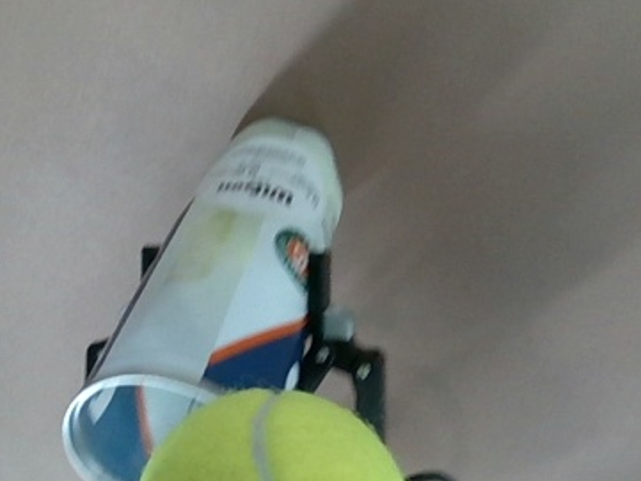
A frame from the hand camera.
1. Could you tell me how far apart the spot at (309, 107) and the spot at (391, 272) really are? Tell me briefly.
The 3D distance between the spot at (309, 107) and the spot at (391, 272) comes to 116 mm.
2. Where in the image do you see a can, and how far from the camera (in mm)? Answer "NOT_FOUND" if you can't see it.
(221, 329), 232 mm
